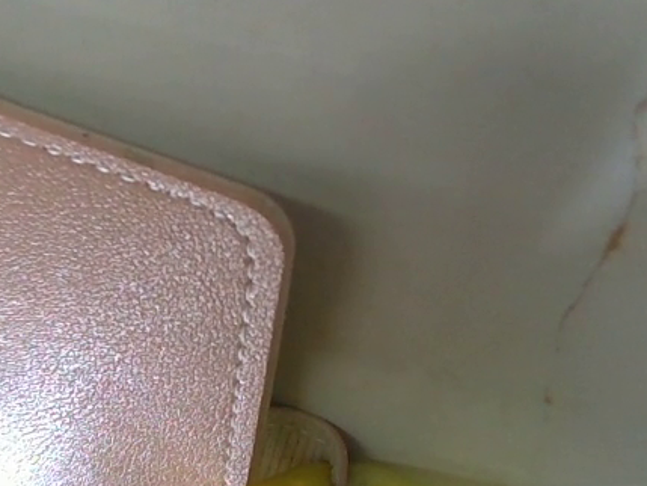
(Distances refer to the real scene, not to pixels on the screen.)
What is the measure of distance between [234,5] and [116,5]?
1.4cm

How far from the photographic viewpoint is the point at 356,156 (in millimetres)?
66

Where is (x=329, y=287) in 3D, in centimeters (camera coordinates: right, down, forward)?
(0.1, 0.6, 7.5)

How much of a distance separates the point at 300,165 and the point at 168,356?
33 mm

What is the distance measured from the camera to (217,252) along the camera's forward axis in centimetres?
7.1

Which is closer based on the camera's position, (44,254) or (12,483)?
(44,254)

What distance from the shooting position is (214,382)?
3.12 inches

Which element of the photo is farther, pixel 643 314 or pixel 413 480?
pixel 413 480

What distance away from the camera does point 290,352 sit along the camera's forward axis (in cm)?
8.2

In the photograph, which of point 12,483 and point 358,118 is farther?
point 12,483

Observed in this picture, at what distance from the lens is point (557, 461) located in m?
0.076

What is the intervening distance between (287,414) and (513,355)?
3.4cm

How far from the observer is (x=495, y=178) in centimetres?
6.2

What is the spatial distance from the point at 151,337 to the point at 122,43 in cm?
3.7

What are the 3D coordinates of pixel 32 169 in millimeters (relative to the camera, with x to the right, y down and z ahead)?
(-37, -9, 75)

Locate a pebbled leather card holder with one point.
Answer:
(77, 313)

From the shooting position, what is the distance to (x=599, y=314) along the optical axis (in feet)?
0.213

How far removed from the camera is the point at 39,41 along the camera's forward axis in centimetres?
7.1
